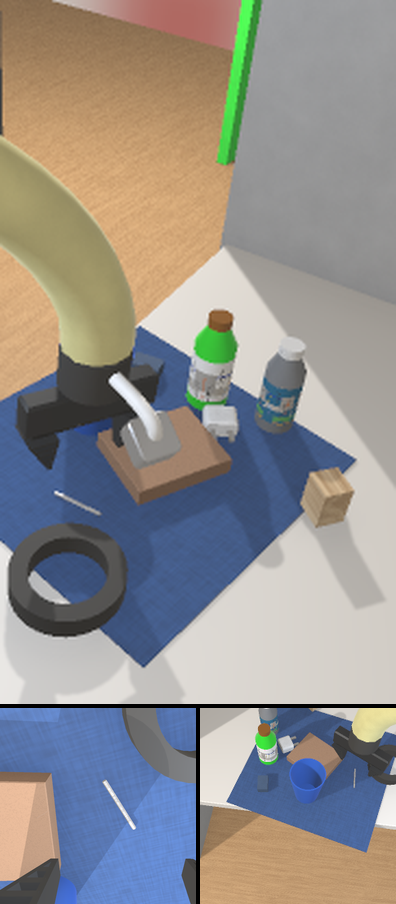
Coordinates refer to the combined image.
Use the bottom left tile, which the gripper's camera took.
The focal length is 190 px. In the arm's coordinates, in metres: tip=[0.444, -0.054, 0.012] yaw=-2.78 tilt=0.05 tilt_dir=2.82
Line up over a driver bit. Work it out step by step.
Driver bit: at (119, 804)
Going straight down, the gripper lands at: (113, 810)
Offset right in the image ≈ 0.004 m
Offset up in the image ≈ 0.009 m
Image right, in the arm's axes = (cos(yaw), sin(yaw)) = (cos(-2.78), sin(-2.78)) = (-0.935, -0.354)
Image up, in the arm's axes = (-sin(yaw), cos(yaw)) = (0.354, -0.935)
Move = offset right × image right + offset up × image up = 0.004 × (-0.935, -0.354) + 0.009 × (0.354, -0.935) = (-0.001, -0.010) m
Target = tip + move = (0.444, -0.054) + (-0.001, -0.010) = (0.443, -0.064) m
Distance to move = √((-0.001)² + (-0.010)²) = 0.010 m
Lined up before moving (within 0.02 m)? 0.010 < 0.02, so yes
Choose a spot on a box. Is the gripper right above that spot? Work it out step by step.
Box: at (16, 824)
Going straight down, the gripper lands at: (113, 810)
Offset right in the image ≈ -0.079 m
Offset up in the image ≈ 0.001 m
Image right, in the arm's axes = (cos(yaw), sin(yaw)) = (cos(-2.78), sin(-2.78)) = (-0.935, -0.354)
Image up, in the arm's axes = (-sin(yaw), cos(yaw)) = (0.354, -0.935)
Move = offset right × image right + offset up × image up = -0.079 × (-0.935, -0.354) + 0.001 × (0.354, -0.935) = (0.074, 0.027) m
Target = tip + move = (0.444, -0.054) + (0.074, 0.027) = (0.518, -0.027) m
Distance to move = √(0.074² + 0.027²) = 0.079 m
Lined up (within 0.02 m)? 0.079 ≥ 0.02, so no
